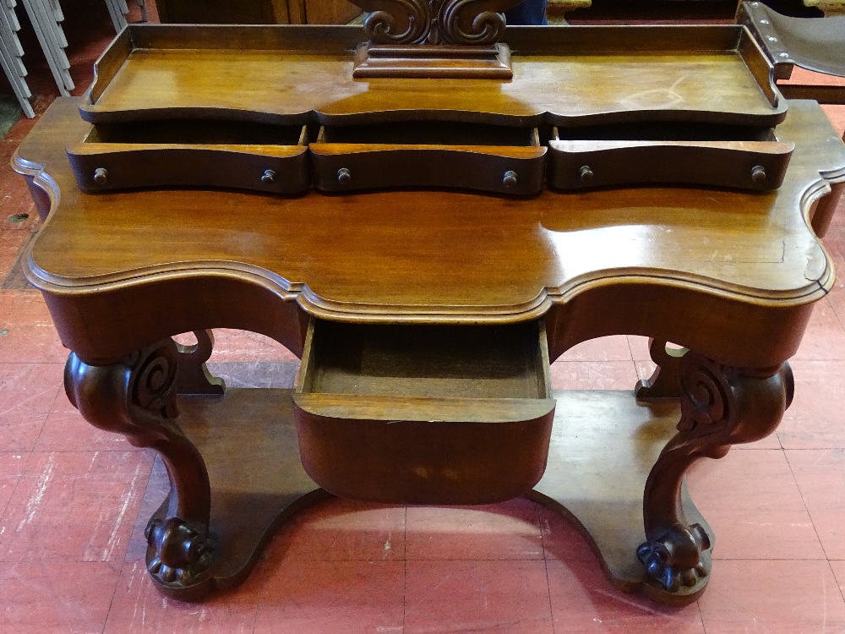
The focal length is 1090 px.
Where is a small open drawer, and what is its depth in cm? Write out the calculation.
Location: (425, 410)
Endpoints: (296, 410), (552, 412)
Size in pixels = √((552 − 296)² + (412 − 410)²) = 256 px
Real size ≈ 37.3 cm
Distance from the camera = focal length × real size / size in pixels = 1090 × 37.3 / 256 = 158.8 cm
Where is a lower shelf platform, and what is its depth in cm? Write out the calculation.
Location: (566, 486)
Endpoints: (165, 503), (689, 499)
Size in pixels = √((689 − 165)² + (503 − 499)²) = 524 px
Real size ≈ 107.9 cm
Distance from the camera = focal length × real size / size in pixels = 1090 × 107.9 / 524 = 224.4 cm
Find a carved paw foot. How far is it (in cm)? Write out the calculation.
Location: (676, 556)
Endpoints: (649, 576), (707, 535)
Size in pixels = √((707 − 649)² + (576 − 535)²) = 71 px
Real size ≈ 13.1 cm
Distance from the camera = focal length × real size / size in pixels = 1090 × 13.1 / 71 = 201.1 cm
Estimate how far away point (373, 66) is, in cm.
190.1
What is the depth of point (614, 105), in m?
1.811
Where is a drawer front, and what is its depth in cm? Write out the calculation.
Location: (422, 447)
Endpoints: (301, 445), (547, 450)
Size in pixels = √((547 − 301)² + (450 − 445)²) = 246 px
Real size ≈ 34.9 cm
Distance from the camera = focal length × real size / size in pixels = 1090 × 34.9 / 246 = 154.6 cm
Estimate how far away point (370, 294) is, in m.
1.605
